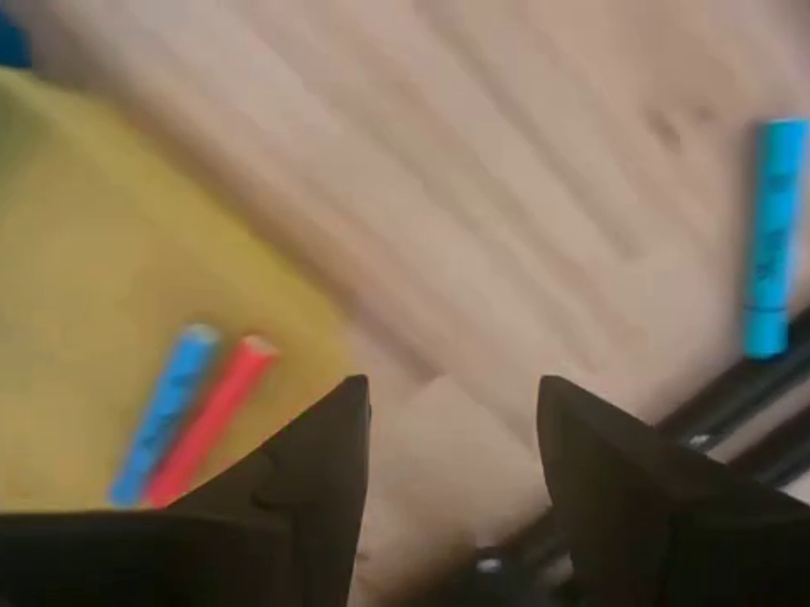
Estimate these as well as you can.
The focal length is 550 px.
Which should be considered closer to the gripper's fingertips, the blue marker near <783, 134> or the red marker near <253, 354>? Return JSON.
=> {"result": "red marker"}
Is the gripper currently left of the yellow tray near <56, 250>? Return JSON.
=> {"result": false}
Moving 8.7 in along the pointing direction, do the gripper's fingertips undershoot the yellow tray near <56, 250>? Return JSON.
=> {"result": false}
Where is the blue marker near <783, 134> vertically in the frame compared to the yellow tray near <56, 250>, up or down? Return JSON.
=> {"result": "up"}
